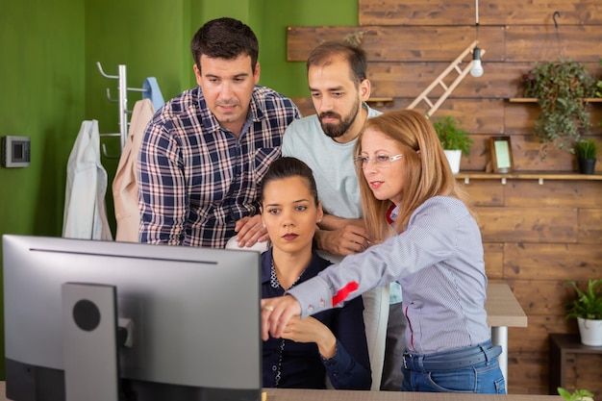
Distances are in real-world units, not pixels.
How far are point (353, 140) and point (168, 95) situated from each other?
1823 mm

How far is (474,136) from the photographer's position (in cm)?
505

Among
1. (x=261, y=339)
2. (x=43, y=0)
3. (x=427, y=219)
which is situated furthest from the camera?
(x=43, y=0)

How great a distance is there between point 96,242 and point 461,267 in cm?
89

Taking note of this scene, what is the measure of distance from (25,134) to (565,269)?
3.42 meters

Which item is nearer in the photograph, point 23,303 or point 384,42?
point 23,303

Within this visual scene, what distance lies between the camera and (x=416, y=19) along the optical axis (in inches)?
197

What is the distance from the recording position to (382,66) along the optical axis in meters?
5.03

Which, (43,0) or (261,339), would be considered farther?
(43,0)

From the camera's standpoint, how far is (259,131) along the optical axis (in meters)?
2.71

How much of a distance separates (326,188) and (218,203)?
1.43 ft

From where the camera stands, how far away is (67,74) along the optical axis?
384 cm

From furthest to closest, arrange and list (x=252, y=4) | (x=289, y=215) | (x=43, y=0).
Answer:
(x=252, y=4) → (x=43, y=0) → (x=289, y=215)

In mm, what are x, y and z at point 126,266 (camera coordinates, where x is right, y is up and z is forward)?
(-298, -113, 1321)

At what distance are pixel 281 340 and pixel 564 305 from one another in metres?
3.45

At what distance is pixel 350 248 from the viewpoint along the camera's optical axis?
2.16 metres

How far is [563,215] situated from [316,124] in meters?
2.99

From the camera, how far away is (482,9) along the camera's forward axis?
4.96 metres

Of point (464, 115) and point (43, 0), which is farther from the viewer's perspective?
point (464, 115)

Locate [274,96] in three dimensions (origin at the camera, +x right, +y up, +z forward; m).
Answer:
(-0.10, 0.38, 2.80)

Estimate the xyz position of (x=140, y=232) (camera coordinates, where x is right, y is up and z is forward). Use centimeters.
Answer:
(-54, -11, 259)

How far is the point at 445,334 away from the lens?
73.4 inches

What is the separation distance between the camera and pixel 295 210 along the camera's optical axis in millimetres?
2082
